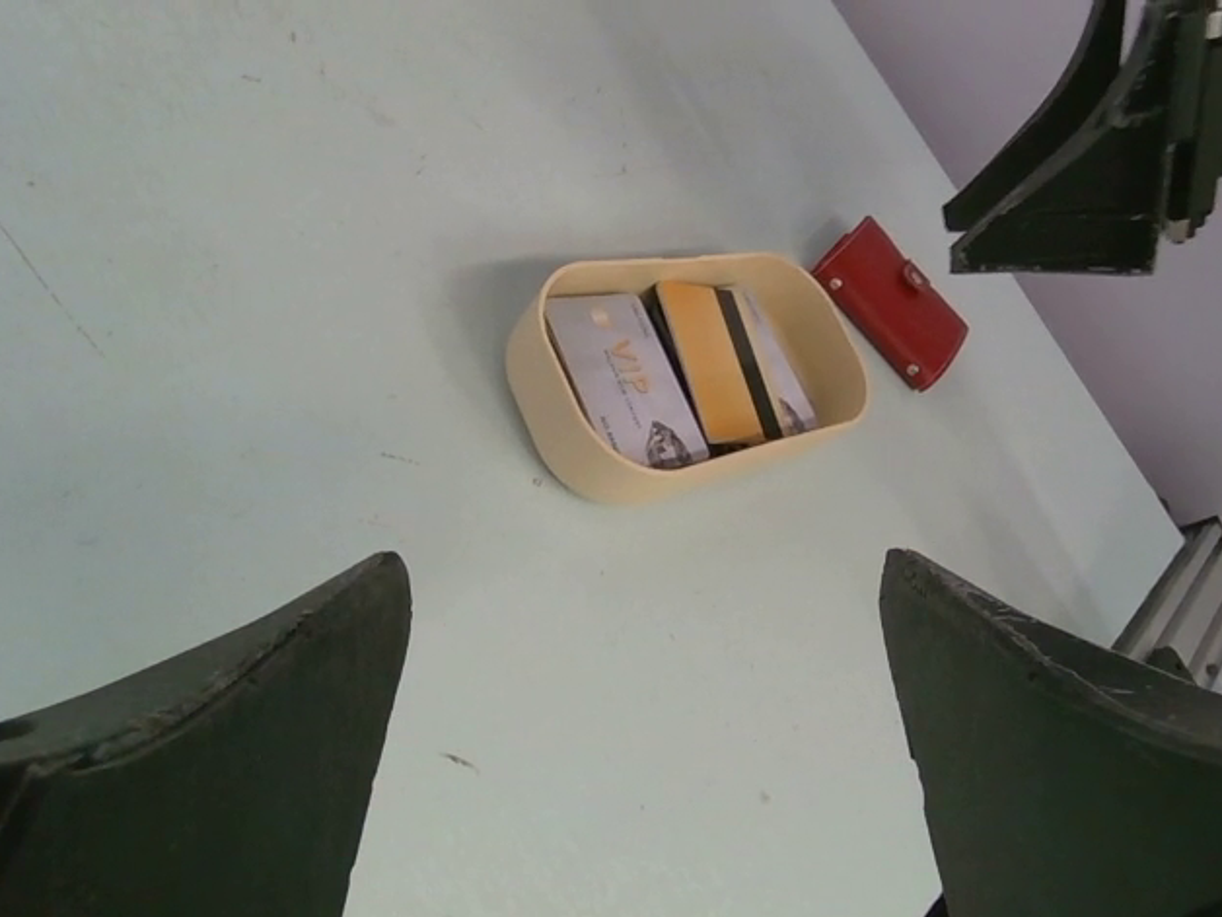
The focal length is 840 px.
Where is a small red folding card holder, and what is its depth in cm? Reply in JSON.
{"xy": [874, 281], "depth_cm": 53.0}
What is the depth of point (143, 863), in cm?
7.2
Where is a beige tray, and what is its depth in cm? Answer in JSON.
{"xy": [588, 466], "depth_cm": 33.6}
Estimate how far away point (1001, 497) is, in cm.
54.5
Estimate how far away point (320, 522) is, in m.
0.293
